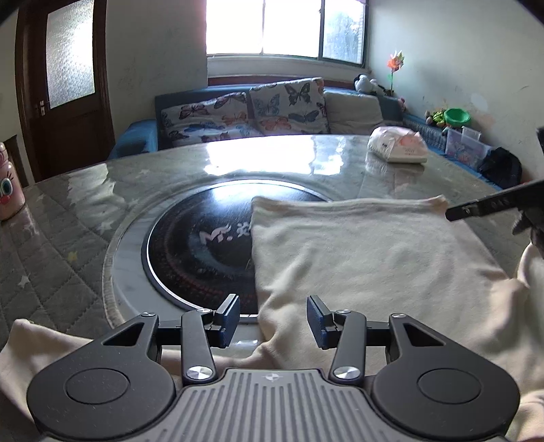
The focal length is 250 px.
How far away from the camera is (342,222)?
11.04 inches

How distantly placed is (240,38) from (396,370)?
2.933 meters

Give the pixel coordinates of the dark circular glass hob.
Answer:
(200, 251)

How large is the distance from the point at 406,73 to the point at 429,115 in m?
0.614

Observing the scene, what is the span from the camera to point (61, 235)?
249 mm

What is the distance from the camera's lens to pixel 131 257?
9.04 inches

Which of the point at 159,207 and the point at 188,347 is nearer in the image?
the point at 188,347

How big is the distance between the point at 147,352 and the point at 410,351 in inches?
3.30

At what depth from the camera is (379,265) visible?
0.224 meters

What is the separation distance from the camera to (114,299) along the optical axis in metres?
0.184

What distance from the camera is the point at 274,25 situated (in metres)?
2.031

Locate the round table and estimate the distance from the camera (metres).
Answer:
(84, 251), 0.228 metres

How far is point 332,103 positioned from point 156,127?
4.548 feet

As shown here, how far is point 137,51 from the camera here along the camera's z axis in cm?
125.1

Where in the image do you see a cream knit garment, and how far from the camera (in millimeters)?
(356, 251), 240 millimeters

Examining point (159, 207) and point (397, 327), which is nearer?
point (397, 327)

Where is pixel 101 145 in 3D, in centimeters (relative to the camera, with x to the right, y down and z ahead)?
(-145.1, -78.5, 164.5)

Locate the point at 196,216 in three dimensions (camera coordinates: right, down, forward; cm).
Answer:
(-9.3, -2.7, 29.1)

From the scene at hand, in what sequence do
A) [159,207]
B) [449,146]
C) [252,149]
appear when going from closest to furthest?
[159,207]
[252,149]
[449,146]

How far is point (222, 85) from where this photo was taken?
1828 mm
